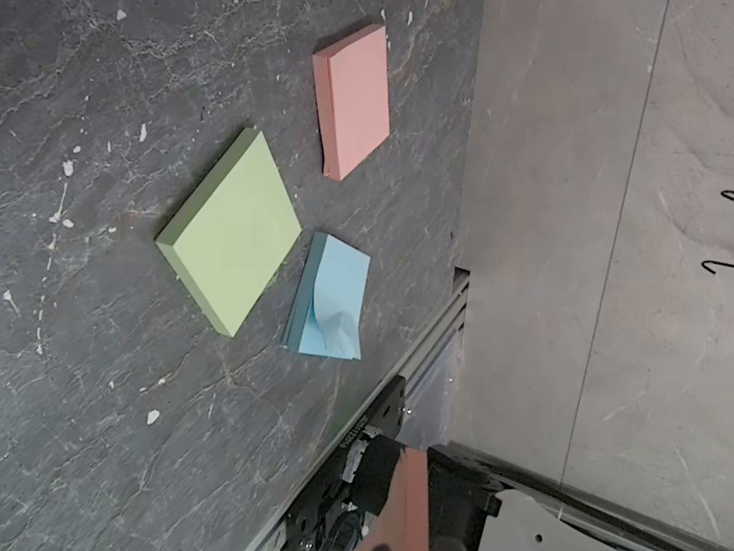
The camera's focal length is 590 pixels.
The spot at pixel (452, 102) lies at roughly 585 mm from the camera.
A string stretched from the spot at pixel (598, 145) to the spot at pixel (422, 260) would measure 245 mm.
Looking through the camera, the spot at pixel (541, 100) is about 668 mm away.
